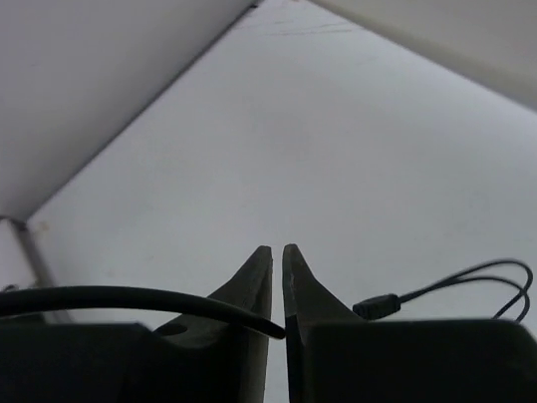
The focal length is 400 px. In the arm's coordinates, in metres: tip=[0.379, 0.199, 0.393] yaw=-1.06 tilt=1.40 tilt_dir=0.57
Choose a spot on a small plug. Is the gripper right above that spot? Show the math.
Small plug: at (375, 307)
Where the gripper would land: (381, 368)
Gap right in the image: about 0.001 m
Gap up in the image: about 0.068 m
Image right, in the arm's axes = (cos(yaw), sin(yaw)) = (cos(-1.06), sin(-1.06)) = (0.489, -0.872)
Image up, in the arm's axes = (-sin(yaw), cos(yaw)) = (0.872, 0.489)
Move = gap right * image right + gap up * image up = 0.001 * (0.489, -0.872) + 0.068 * (0.872, 0.489) = (0.060, 0.032) m
Target = tip + move = (0.379, 0.199) + (0.060, 0.032) = (0.439, 0.231) m
Length of the move = sqrt(0.060^2 + 0.032^2) = 0.068 m
Lined up (within 0.02 m)? 0.068 >= 0.02, so no
